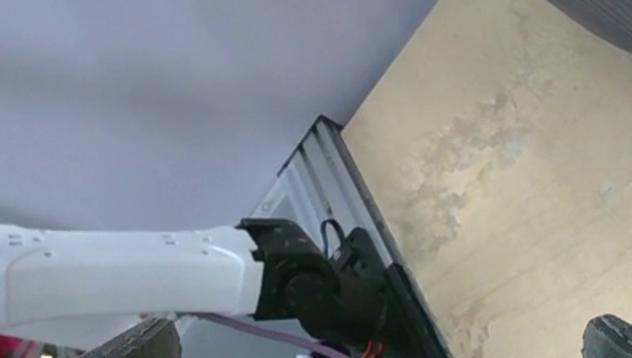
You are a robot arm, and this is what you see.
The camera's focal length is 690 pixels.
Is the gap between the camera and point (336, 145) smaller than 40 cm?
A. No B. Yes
A
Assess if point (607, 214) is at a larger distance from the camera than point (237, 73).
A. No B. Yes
A
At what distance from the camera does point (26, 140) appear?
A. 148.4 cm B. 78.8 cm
B
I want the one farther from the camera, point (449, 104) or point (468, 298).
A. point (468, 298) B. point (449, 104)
B
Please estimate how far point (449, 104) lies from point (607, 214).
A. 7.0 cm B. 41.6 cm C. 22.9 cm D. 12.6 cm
C
